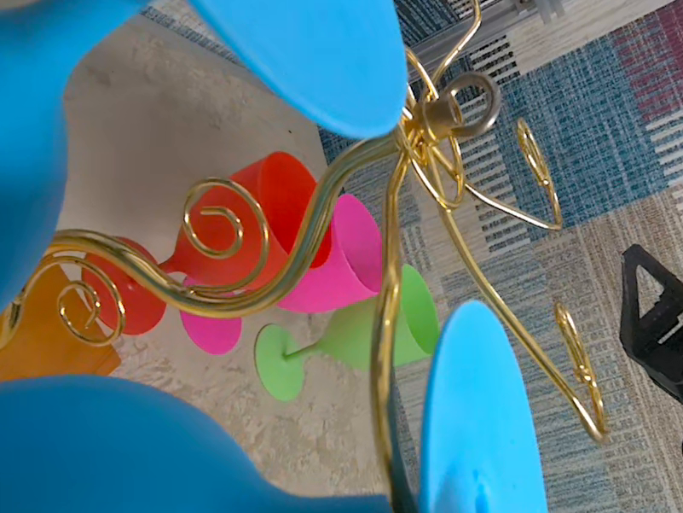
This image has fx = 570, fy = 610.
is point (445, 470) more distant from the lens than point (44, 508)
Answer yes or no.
no
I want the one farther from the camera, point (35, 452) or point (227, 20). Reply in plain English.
In this photo, of point (35, 452) and point (227, 20), the more distant one is point (35, 452).
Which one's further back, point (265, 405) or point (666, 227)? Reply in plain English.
Checking point (265, 405) against point (666, 227), the farther from the camera turns out to be point (666, 227).
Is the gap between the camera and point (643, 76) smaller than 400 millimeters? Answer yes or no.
no
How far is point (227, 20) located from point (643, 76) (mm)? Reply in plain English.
From point (227, 20) to point (643, 76) it is 791 millimeters.
